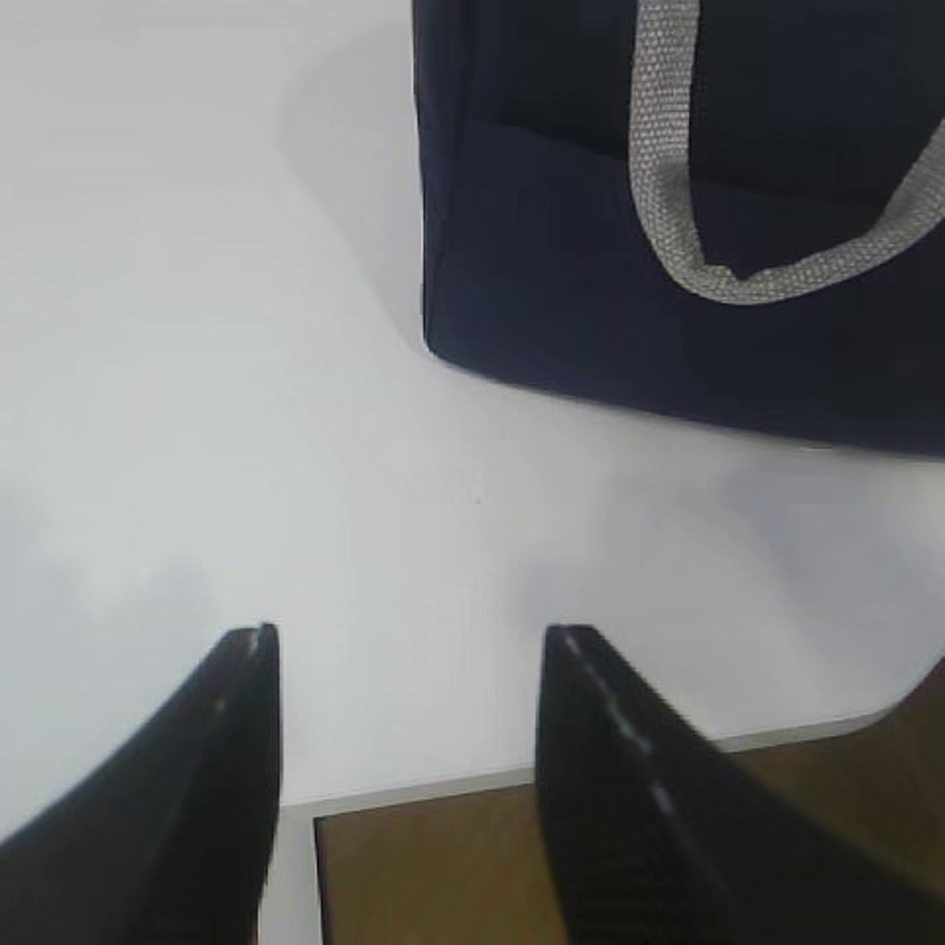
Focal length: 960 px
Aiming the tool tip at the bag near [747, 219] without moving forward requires 79 mm right and 43 mm up.
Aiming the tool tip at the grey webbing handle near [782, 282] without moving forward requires 87 mm right and 29 mm up.
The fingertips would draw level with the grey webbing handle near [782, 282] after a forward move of 125 mm.
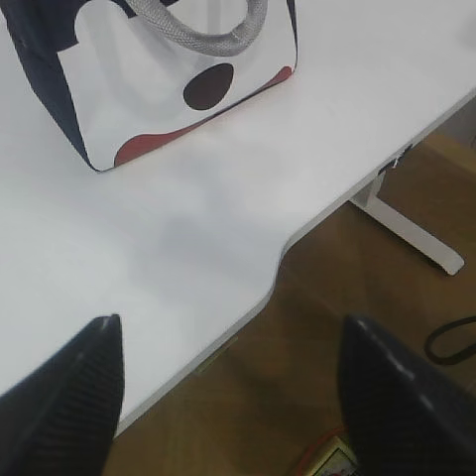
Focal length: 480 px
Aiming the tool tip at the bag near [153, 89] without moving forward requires 60 mm left and 38 mm up.
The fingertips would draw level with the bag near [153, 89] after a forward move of 288 mm.
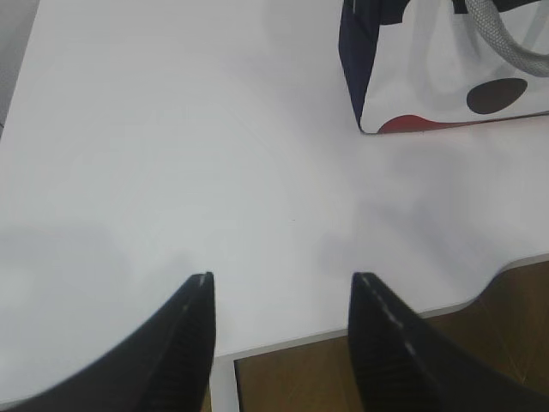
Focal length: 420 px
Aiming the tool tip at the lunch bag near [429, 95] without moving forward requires 130 mm right and 23 mm up.
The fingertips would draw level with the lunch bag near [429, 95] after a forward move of 280 mm.
